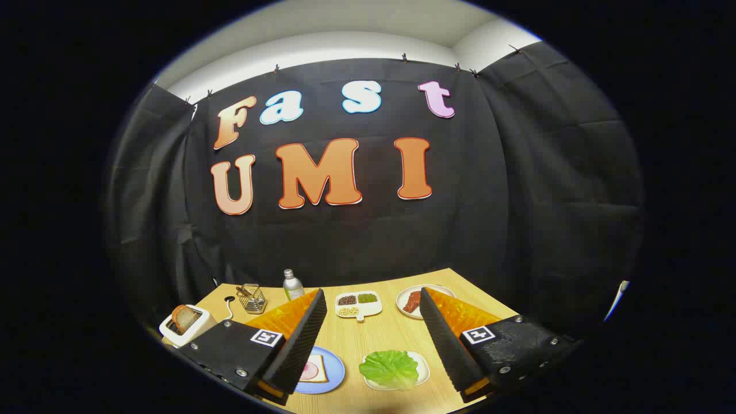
[request] What's the depth to the bottle at column 292, row 284?
(A) 288 mm
(B) 497 mm
[reply] (B) 497 mm
[request] how far away is the bottle at column 292, row 284 from the spot at pixel column 428, row 100
(A) 1980 mm
(B) 1065 mm
[reply] (B) 1065 mm
[request] Give me the range from the camera to the spot at pixel column 226, row 286.
(A) 980 mm
(B) 641 mm
[reply] (B) 641 mm
[request] Taking the spot at pixel column 342, row 329 as the closer one, how much farther is the spot at pixel column 428, row 100?
(A) 632 mm
(B) 292 mm
(C) 135 mm
[reply] (B) 292 mm
